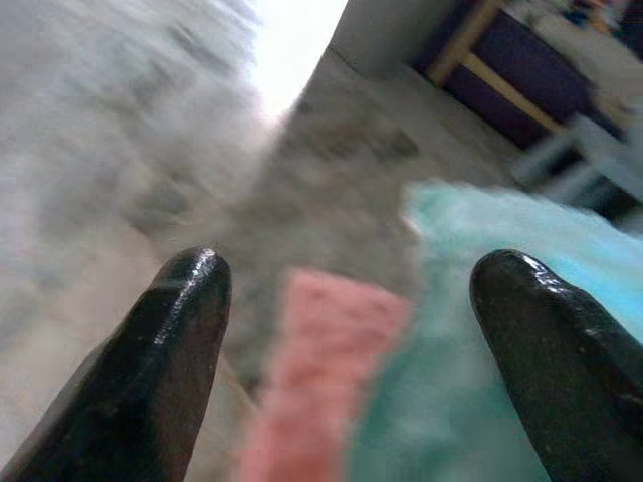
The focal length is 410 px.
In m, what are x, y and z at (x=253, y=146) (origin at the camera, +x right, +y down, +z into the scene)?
(-0.148, -0.196, 0.854)

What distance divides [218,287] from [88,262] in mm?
518

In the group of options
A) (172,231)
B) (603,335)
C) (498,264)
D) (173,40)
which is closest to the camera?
(603,335)

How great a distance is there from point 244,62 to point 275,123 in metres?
0.24

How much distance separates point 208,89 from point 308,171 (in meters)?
0.29

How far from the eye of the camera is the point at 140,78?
32.10 inches

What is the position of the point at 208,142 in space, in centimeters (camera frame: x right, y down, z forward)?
(-22.7, -19.1, 79.9)

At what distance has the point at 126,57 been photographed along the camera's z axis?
833mm

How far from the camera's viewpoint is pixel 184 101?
83.4cm

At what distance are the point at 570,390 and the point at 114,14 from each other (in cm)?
110.7

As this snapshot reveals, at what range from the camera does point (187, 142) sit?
773 millimetres

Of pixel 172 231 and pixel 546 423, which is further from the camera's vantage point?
pixel 172 231

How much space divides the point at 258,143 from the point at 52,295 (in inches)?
19.94

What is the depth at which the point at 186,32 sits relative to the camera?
1.00m

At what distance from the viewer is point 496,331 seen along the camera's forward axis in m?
0.09

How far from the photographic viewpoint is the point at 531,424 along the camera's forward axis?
0.255 ft

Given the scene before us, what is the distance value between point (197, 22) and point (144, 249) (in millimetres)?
767

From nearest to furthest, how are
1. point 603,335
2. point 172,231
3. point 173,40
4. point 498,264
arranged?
point 603,335
point 498,264
point 172,231
point 173,40

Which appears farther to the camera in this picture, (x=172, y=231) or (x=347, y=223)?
(x=347, y=223)

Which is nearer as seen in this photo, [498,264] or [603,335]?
[603,335]

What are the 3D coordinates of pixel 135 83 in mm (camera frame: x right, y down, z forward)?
(-373, -307, 801)

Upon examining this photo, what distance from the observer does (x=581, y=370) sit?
65mm

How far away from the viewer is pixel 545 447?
0.07 m
